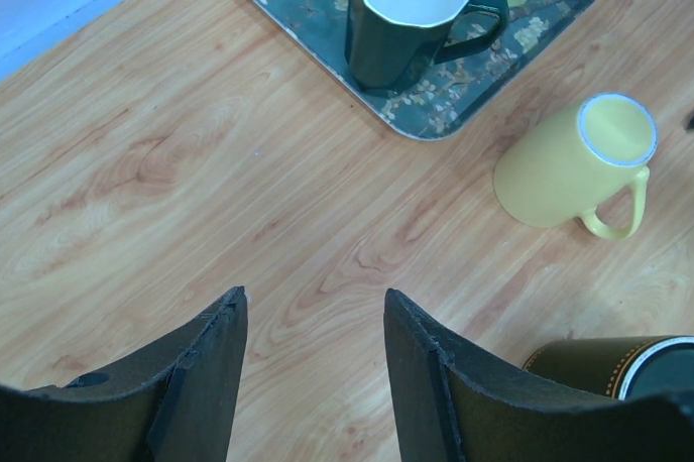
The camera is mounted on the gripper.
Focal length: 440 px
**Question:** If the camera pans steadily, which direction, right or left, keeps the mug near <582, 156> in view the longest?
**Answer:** Right

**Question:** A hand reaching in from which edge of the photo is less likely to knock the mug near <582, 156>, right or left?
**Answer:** Left

